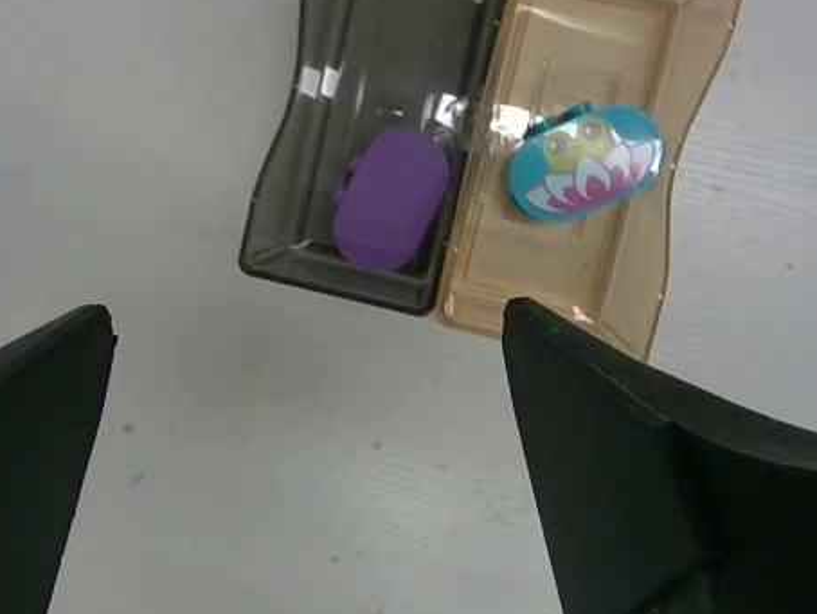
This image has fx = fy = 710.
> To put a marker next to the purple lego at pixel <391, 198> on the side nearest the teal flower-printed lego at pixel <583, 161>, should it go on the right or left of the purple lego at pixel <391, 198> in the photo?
right
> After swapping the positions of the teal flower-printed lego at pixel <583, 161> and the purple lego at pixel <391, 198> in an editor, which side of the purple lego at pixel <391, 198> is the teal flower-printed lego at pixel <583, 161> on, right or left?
left
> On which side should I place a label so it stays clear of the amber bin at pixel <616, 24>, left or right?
left
